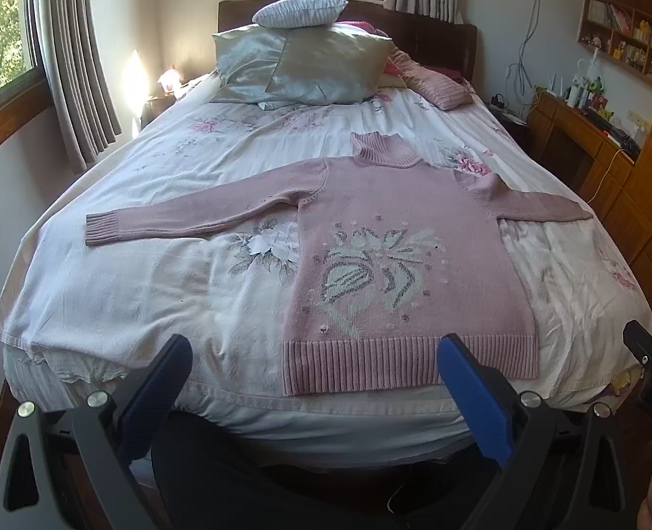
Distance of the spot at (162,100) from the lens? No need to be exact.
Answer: approx. 1548 mm
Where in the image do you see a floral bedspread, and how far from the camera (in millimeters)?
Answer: (118,287), 401 mm
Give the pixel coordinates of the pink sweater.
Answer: (400,229)
